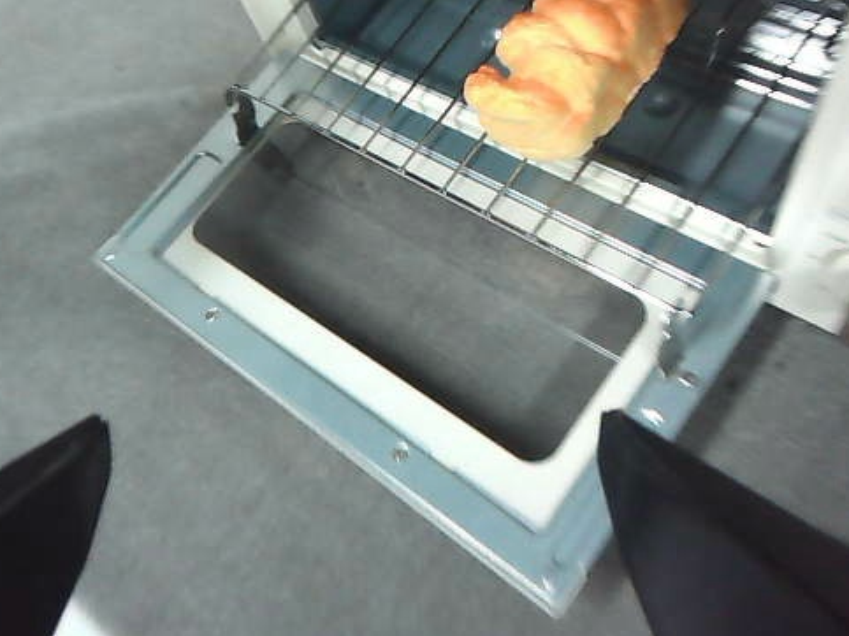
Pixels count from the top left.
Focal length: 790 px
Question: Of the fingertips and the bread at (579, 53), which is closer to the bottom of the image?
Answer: The fingertips

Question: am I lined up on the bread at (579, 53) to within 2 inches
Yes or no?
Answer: No

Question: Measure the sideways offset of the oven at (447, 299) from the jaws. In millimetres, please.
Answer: Right 48 millimetres

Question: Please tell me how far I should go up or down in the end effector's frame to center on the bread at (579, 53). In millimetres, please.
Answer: Up 32 millimetres

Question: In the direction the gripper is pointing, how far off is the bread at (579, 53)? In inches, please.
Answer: Approx. 8.0 inches

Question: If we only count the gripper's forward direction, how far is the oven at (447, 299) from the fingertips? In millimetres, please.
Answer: Approx. 264 millimetres

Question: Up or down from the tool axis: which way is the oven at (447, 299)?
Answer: Down

